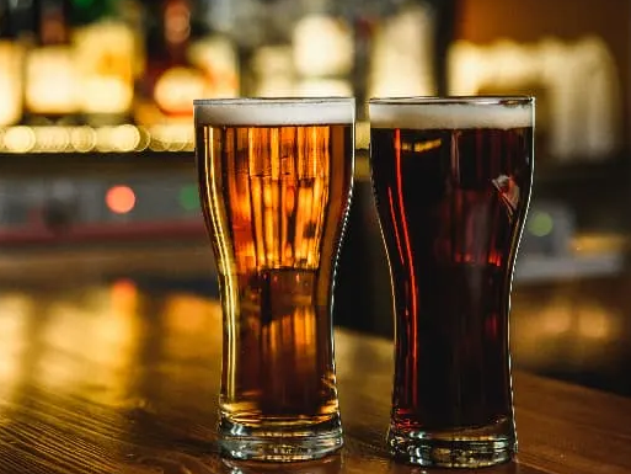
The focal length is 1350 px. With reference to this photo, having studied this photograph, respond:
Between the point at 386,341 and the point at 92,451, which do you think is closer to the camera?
the point at 92,451

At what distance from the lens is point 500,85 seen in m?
3.54

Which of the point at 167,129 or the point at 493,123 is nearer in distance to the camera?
the point at 493,123

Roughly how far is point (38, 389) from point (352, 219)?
90.8 inches

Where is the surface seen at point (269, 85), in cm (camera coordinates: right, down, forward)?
(-11, -37, 327)

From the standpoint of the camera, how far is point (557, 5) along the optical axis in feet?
11.3

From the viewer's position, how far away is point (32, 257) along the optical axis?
3.10m

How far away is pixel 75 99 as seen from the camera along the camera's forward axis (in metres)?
2.88

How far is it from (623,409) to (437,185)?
26cm

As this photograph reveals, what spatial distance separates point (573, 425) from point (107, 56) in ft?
7.33

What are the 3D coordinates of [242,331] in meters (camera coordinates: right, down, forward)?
(-0.04, 0.05, 0.76)

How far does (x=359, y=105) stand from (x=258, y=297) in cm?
272

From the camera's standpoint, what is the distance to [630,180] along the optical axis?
3325mm

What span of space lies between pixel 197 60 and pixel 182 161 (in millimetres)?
321

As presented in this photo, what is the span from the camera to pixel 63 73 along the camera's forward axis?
286 cm

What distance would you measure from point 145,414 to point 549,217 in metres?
2.60

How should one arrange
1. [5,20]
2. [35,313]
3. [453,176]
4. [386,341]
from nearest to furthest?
[453,176] → [386,341] → [35,313] → [5,20]

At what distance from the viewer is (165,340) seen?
4.10 ft

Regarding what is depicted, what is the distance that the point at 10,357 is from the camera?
1158 mm

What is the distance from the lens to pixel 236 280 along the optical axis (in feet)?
2.51

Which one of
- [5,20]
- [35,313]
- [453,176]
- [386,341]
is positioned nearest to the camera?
[453,176]

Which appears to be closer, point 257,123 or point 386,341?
point 257,123

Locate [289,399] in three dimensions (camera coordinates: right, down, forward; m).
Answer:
(-0.01, 0.09, 0.75)
